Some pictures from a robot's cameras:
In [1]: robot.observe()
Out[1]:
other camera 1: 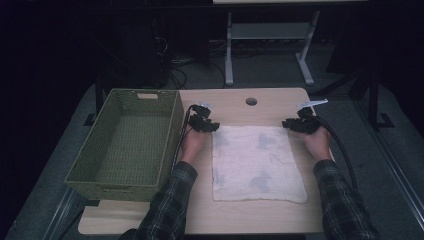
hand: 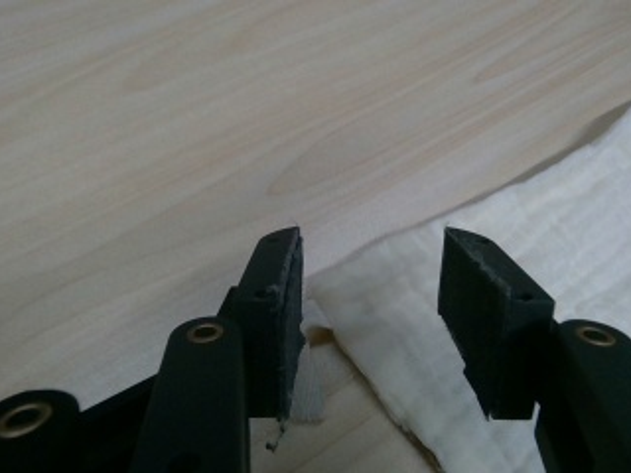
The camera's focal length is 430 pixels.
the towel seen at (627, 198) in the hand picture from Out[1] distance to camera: 15.1 centimetres
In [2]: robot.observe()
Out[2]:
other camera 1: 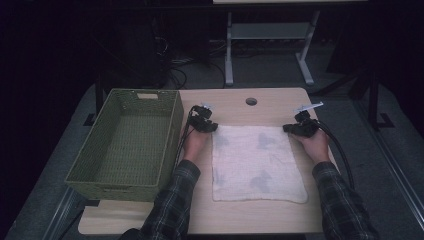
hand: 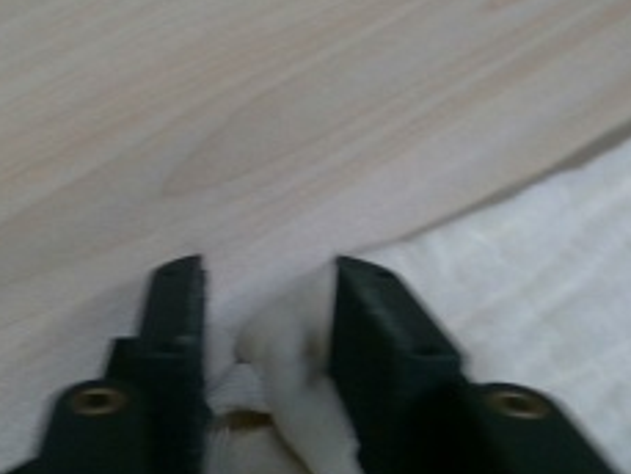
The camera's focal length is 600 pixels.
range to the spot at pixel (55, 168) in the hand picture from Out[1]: 14.8 centimetres
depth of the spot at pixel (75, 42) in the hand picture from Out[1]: 17.4 centimetres
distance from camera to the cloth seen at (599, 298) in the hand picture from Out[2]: 13.1 centimetres
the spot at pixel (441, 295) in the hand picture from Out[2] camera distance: 12.5 centimetres
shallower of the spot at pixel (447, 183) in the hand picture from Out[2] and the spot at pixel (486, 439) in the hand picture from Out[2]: the spot at pixel (486, 439) in the hand picture from Out[2]
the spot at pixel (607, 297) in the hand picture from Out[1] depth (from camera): 13.3 centimetres
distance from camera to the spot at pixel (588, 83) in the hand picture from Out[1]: 17.6 centimetres
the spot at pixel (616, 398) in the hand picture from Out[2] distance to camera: 12.1 centimetres
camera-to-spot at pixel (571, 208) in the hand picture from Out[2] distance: 14.1 centimetres
